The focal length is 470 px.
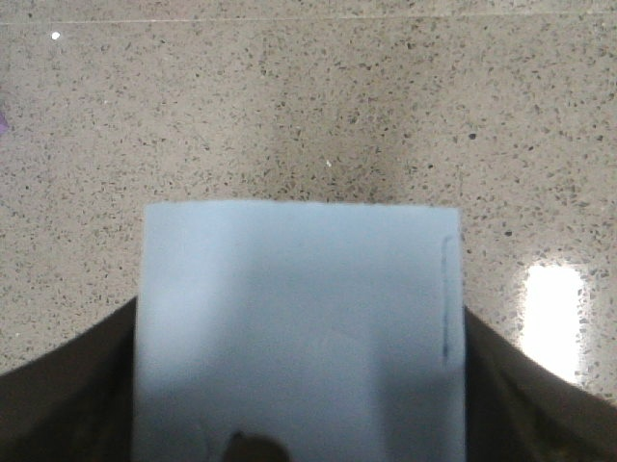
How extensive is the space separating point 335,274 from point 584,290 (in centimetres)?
15.3

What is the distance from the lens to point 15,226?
279 millimetres

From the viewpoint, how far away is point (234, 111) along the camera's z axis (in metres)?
0.256

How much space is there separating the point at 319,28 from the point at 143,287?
0.670 feet

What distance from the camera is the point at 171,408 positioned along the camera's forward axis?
8.1cm

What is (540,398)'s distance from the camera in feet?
0.231

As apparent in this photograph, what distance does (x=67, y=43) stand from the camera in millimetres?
299

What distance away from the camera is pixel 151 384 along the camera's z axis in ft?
0.267

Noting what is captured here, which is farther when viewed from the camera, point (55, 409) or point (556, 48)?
point (556, 48)

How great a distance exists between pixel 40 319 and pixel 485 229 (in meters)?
0.236

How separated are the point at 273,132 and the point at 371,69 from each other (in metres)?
0.059

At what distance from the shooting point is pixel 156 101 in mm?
271

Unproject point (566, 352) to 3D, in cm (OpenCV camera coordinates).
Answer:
(10.3, 5.7, 19.1)

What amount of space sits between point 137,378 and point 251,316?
0.022 metres

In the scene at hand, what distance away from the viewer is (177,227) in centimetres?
8.7

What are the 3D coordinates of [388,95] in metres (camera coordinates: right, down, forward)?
(0.039, -0.056, 0.234)

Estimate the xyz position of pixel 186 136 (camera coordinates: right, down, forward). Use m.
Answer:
(-0.068, -0.041, 0.261)

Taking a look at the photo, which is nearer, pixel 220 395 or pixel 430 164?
pixel 220 395

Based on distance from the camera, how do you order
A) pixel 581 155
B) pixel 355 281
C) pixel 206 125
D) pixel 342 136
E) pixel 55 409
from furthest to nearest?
pixel 206 125, pixel 342 136, pixel 581 155, pixel 355 281, pixel 55 409

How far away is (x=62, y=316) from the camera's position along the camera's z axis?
10.13 inches

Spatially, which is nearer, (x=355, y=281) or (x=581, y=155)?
(x=355, y=281)

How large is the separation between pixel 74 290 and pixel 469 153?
216 mm

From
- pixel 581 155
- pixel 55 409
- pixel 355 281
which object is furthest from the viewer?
pixel 581 155
